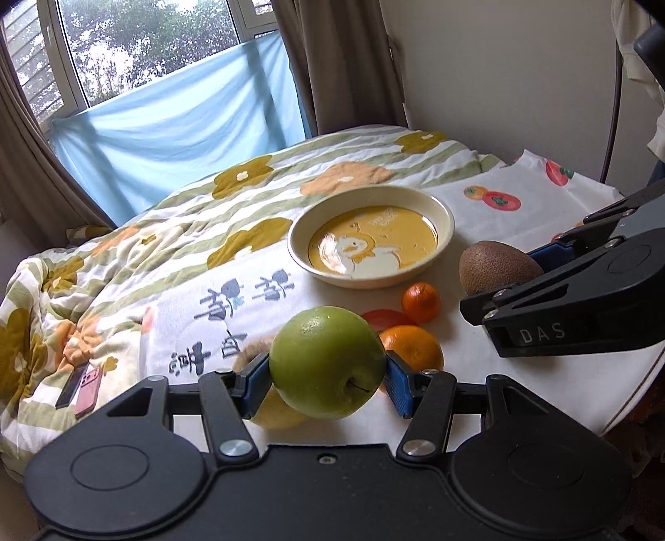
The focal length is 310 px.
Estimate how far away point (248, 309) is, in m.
0.352
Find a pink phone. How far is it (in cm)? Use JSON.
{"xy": [91, 382], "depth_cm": 56.7}
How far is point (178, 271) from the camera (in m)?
0.811
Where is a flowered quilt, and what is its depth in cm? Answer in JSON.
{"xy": [72, 307], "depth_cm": 77.5}
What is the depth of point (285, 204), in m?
0.904
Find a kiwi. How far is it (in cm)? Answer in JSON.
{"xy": [490, 265], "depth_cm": 16.4}
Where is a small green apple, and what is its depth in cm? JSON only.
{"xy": [326, 356], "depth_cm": 12.0}
